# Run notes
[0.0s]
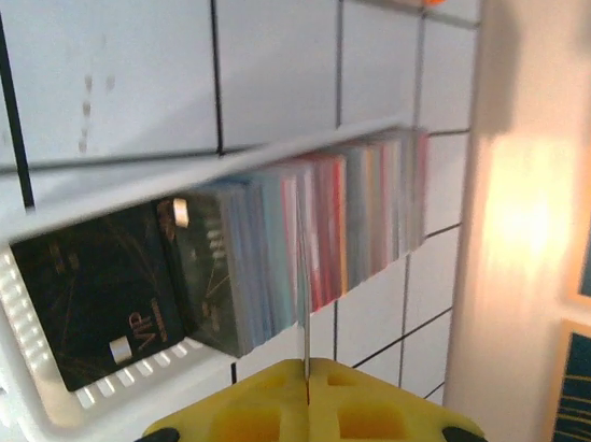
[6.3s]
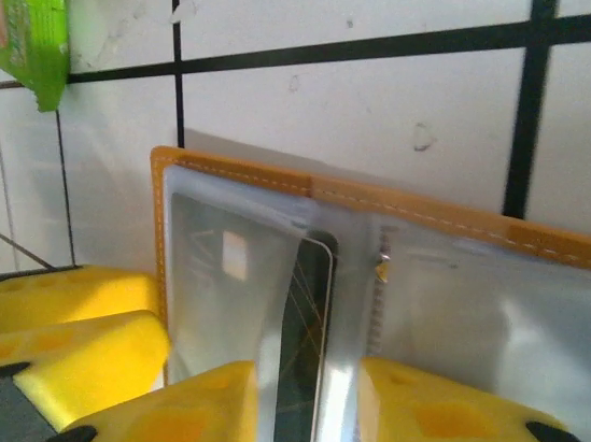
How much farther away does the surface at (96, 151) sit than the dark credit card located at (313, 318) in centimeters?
around 7.5 cm
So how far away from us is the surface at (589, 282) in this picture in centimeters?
around 6.6 cm
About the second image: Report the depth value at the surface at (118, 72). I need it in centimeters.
around 15.4 cm
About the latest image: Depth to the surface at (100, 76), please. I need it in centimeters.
around 16.3 cm
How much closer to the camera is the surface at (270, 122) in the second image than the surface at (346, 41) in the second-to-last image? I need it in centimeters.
19.0 cm
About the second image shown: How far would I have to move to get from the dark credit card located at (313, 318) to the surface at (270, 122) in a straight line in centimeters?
around 5.0 cm
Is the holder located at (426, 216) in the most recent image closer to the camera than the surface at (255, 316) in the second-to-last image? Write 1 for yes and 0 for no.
1
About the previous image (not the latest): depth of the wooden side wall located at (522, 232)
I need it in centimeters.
around 45.5 cm
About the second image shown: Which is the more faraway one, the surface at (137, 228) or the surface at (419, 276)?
the surface at (137, 228)
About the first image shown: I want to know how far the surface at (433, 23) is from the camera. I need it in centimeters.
around 36.3 cm
